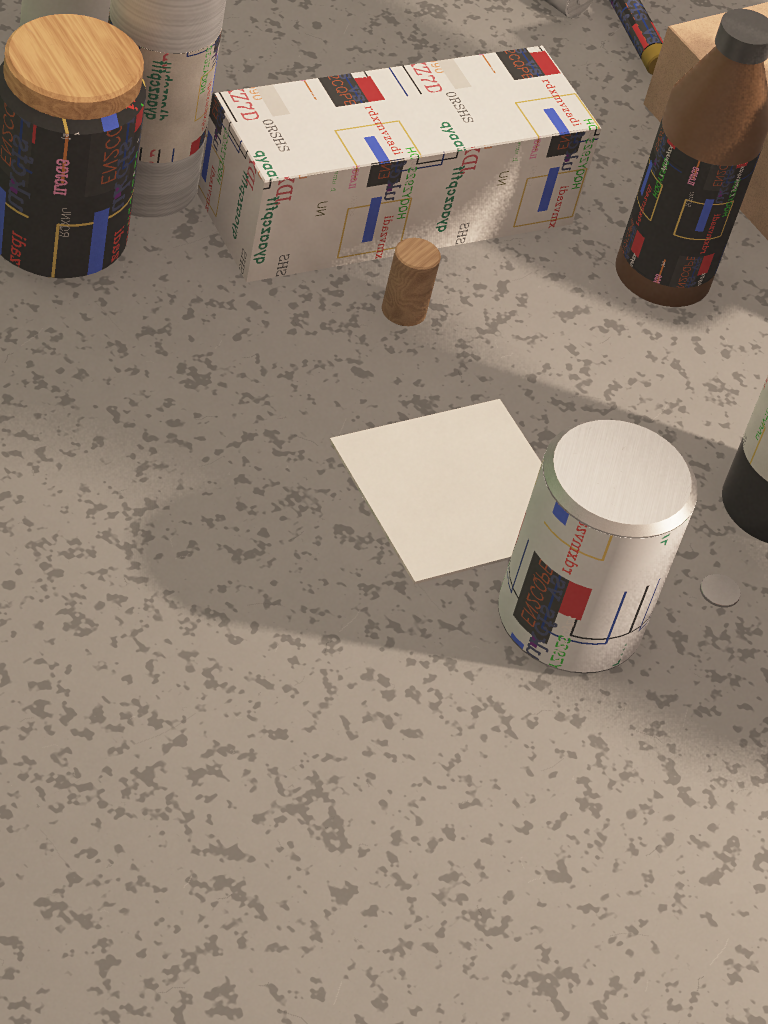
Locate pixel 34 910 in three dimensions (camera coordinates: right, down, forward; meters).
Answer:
(-0.151, 0.172, 1.067)

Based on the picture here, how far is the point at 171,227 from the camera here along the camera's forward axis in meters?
1.372

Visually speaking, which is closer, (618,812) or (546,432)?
(618,812)

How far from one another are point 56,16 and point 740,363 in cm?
42.0

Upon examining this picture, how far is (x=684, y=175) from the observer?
1.333 m

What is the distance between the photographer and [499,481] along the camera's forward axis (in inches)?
50.48

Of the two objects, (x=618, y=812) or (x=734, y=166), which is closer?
(x=618, y=812)

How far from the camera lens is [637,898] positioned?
112.6 cm

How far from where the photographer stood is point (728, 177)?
1.331 meters

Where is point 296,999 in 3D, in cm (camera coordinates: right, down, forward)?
(-3.8, 20.9, 106.0)

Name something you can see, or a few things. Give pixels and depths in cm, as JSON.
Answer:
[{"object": "box", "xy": [394, 160], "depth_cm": 132.8}, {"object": "coin", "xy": [720, 590], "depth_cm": 125.8}]

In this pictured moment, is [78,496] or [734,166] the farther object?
[734,166]

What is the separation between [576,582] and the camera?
45.52 inches

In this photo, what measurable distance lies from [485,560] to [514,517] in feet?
0.116

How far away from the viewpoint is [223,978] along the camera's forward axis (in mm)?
1060

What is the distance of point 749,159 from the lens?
132.8cm

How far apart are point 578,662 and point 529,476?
131mm

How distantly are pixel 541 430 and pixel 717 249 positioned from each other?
0.157 metres
